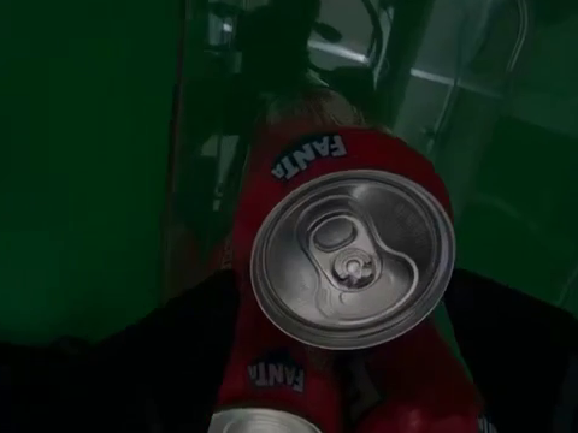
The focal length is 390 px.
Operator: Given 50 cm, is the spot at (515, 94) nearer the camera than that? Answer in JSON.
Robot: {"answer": true}
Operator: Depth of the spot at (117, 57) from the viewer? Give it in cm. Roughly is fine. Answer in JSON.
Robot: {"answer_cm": 20}
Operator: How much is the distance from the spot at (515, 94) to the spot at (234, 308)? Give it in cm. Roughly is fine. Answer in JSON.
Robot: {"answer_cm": 21}
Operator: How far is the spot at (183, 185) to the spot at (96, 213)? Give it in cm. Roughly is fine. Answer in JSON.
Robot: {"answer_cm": 5}
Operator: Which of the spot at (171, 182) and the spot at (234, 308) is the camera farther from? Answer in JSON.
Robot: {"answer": "spot at (171, 182)"}
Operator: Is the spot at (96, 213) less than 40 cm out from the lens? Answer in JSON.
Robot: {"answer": true}
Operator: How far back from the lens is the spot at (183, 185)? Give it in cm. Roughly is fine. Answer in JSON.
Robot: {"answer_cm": 23}
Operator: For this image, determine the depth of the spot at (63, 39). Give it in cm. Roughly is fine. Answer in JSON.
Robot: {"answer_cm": 20}
